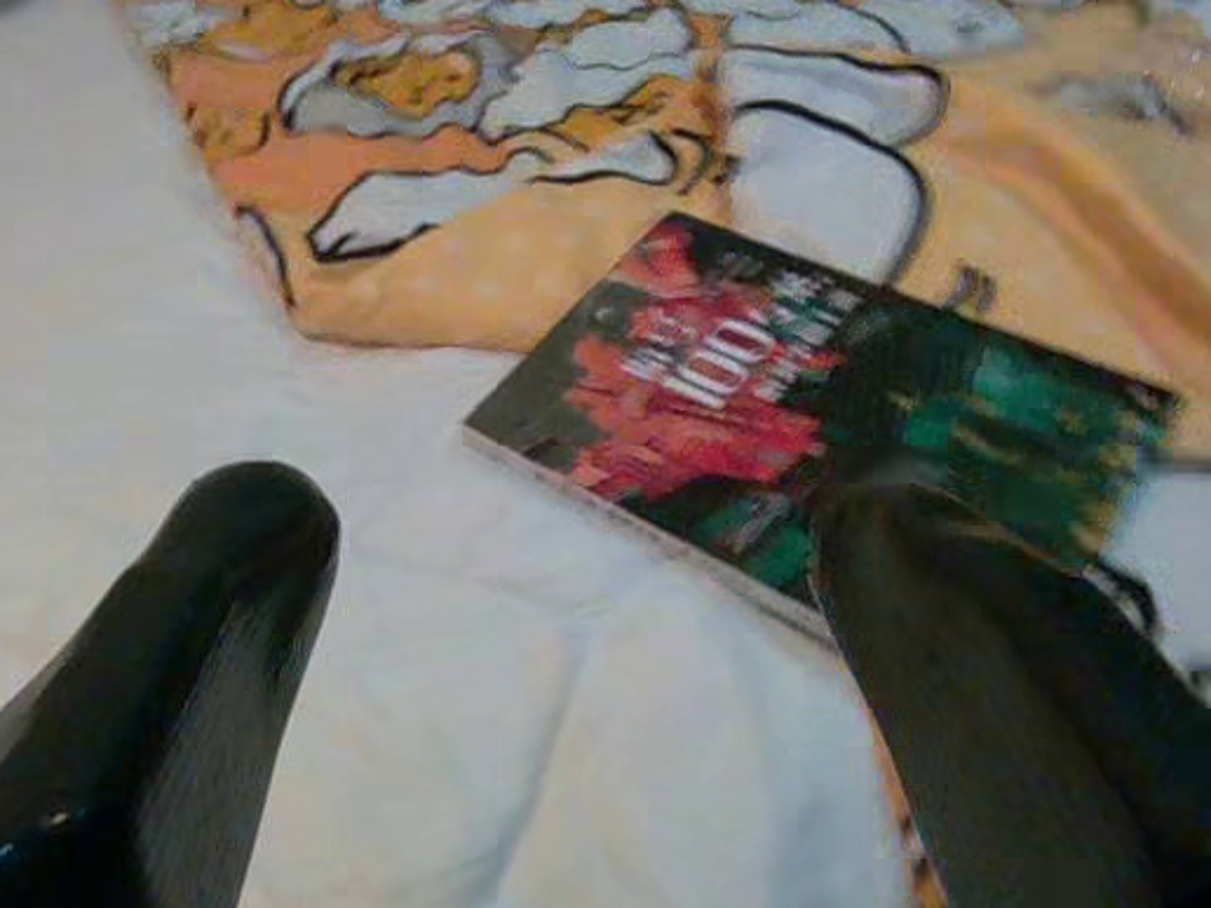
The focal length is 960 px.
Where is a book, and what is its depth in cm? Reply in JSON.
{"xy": [803, 404], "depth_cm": 33.4}
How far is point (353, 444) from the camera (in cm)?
37.2
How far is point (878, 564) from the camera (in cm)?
9.3
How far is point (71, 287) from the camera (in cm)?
49.1
